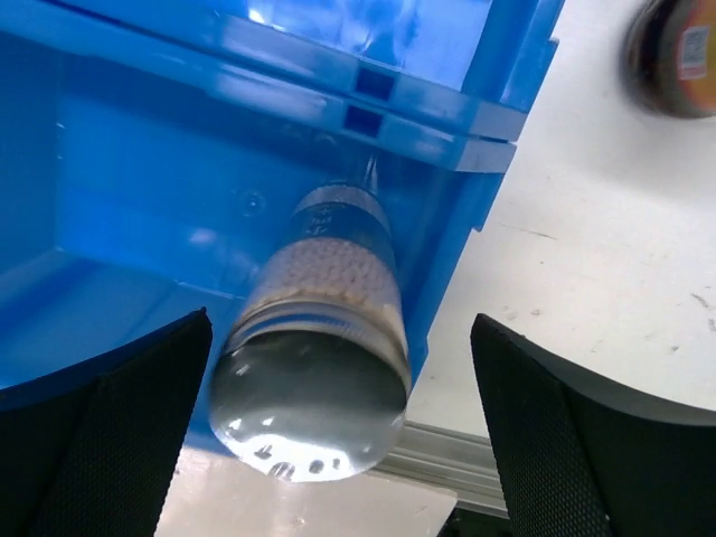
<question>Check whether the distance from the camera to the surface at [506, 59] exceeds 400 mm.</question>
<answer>no</answer>
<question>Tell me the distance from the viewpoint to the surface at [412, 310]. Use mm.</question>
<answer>approximately 226 mm</answer>
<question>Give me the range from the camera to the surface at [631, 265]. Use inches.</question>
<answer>approximately 10.6 in</answer>
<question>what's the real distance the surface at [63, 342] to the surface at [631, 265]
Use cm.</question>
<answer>approximately 31.7 cm</answer>
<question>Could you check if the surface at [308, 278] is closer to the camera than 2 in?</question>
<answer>no</answer>
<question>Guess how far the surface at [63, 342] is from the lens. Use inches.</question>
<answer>approximately 8.1 in</answer>
